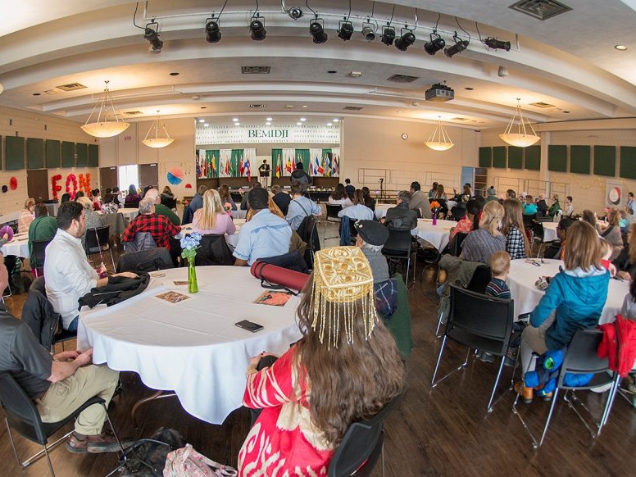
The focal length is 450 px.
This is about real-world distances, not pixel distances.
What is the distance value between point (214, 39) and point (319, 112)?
1071 centimetres

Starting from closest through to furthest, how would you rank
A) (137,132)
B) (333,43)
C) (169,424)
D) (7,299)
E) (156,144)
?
(169,424) < (7,299) < (333,43) < (156,144) < (137,132)

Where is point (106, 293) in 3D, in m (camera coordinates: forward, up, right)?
(3.18, -0.40, -1.53)

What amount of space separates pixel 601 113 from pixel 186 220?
1030 centimetres

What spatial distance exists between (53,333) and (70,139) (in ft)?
46.0

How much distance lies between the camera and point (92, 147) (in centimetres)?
1674

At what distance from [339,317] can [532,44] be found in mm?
7186

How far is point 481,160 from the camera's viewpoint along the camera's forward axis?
774 inches

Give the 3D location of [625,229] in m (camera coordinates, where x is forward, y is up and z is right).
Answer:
(7.47, 0.14, 4.97)

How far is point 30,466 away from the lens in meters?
2.80

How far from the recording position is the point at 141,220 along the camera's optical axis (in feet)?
18.0

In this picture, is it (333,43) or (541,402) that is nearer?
(541,402)

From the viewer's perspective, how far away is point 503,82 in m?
8.79

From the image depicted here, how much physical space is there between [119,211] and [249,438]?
31.0 ft

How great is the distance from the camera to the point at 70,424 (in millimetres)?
3252

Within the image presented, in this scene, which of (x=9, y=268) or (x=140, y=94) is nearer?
(x=9, y=268)

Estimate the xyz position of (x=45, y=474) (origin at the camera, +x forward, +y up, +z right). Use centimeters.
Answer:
(274, -148, -171)

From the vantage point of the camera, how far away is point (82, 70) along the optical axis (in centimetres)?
750

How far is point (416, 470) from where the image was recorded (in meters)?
2.90

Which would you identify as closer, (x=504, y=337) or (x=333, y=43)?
(x=504, y=337)

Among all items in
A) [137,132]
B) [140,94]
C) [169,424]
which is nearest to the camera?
[169,424]

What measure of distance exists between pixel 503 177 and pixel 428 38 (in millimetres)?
13865

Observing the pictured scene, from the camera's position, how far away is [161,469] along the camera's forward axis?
2547 mm
